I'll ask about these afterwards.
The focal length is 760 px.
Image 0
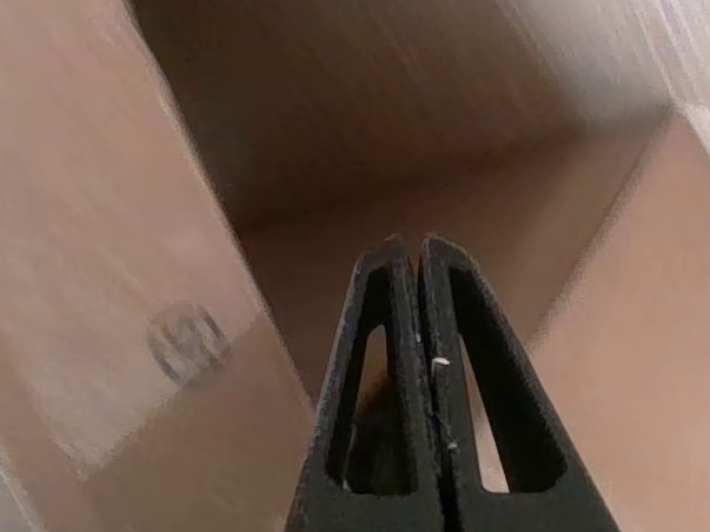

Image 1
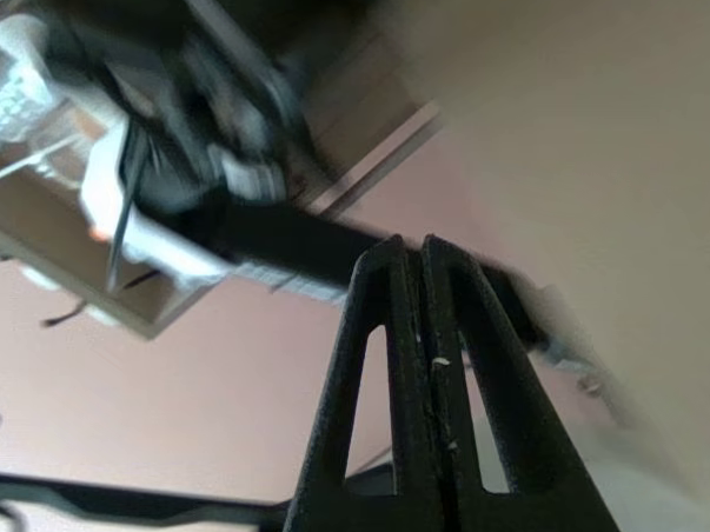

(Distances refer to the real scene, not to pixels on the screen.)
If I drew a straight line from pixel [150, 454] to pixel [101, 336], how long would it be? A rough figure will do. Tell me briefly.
Somewhere around 249 mm.
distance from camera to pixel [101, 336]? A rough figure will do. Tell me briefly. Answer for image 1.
Looks like 1221 mm.
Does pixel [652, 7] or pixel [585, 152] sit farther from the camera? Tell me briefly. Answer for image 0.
The farther one is pixel [585, 152].
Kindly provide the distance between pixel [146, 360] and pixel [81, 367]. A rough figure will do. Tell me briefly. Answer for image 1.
Approximately 104 mm.
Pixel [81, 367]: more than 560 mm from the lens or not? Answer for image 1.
Yes
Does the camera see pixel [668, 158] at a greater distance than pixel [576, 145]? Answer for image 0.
No
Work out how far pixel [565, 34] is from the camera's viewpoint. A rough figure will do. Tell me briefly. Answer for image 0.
Looks like 179 mm.
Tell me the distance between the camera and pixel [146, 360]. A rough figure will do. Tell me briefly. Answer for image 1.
Approximately 1253 mm.
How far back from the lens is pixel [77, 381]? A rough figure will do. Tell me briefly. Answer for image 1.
I'd estimate 1250 mm.
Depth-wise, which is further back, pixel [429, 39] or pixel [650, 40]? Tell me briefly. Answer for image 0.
The more distant is pixel [429, 39].
